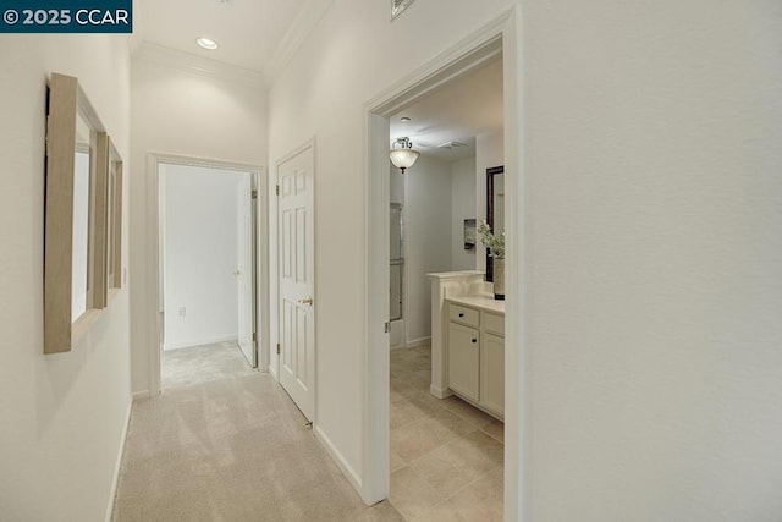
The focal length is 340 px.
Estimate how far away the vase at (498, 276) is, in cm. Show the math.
Opposite edges: (499, 257), (498, 299)
Actual span ≈ 34.9 cm
Span in pixels = √((499 − 498)² + (299 − 257)²) = 42 px
Distance = focal length × actual span ÷ span in pixels = 340 × 34.9 ÷ 42 = 282.5 cm
